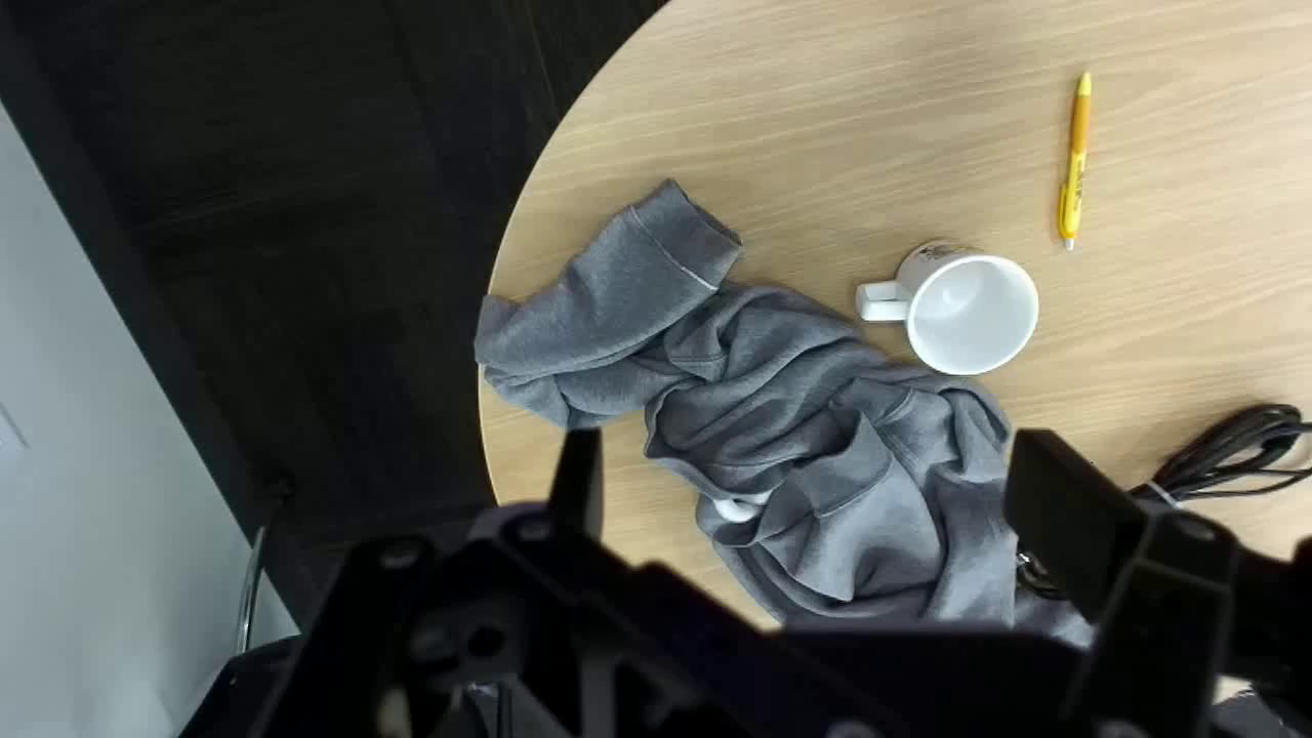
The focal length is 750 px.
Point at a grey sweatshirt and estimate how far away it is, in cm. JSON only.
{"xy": [866, 486], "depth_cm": 61.9}
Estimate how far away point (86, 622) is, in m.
1.247
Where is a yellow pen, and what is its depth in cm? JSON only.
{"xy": [1075, 154], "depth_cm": 59.0}
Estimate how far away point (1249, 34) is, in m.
0.560
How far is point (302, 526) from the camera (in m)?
1.722
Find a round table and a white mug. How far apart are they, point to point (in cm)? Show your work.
Round table: at (841, 123), depth ≈ 59.3 cm
White mug: at (964, 309), depth ≈ 61.5 cm
Difference in the image plane ≈ 17.9 cm
Depth difference = 61.5 - 59.3 = 2.2 cm
Straight-line distance = √(difference in the image plane² + depth difference²) = √(17.9² + 2.2²) = 18.0 cm
